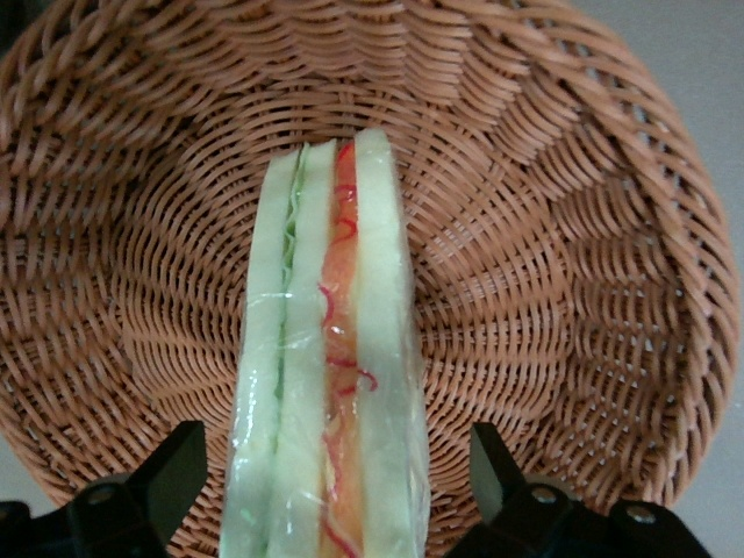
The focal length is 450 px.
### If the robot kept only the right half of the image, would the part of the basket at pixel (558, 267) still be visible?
yes

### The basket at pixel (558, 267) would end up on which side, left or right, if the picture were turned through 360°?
right

